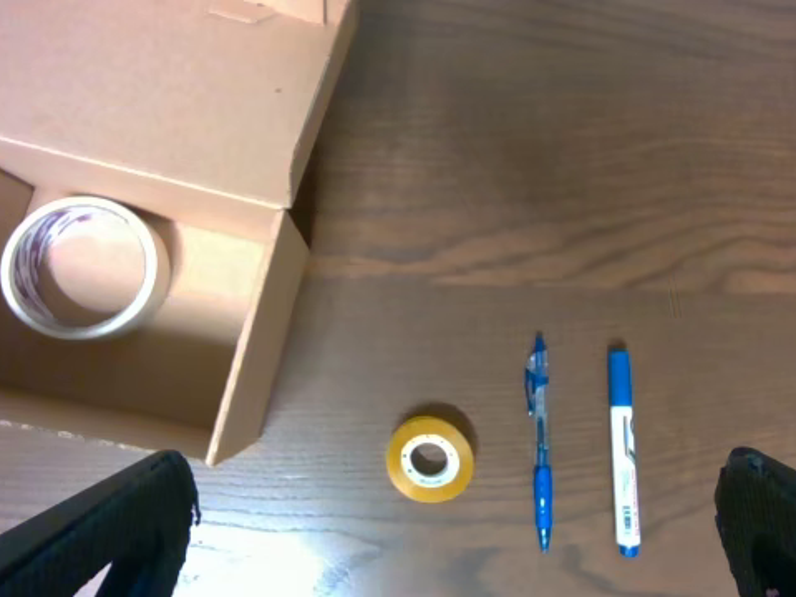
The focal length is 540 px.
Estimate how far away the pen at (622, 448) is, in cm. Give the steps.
Actual size ≈ 13.9 cm
Endpoints: (618, 350), (628, 555)
Size in pixels = sqrt((628 - 618)^2 + (555 - 350)^2) = 205 px
Distance from the camera = focal length * actual size / size in pixels = 540 * 13.9 / 205 = 36.6 cm
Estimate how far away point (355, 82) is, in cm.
39.5
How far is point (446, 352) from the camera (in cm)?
37.8
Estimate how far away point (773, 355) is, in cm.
40.7
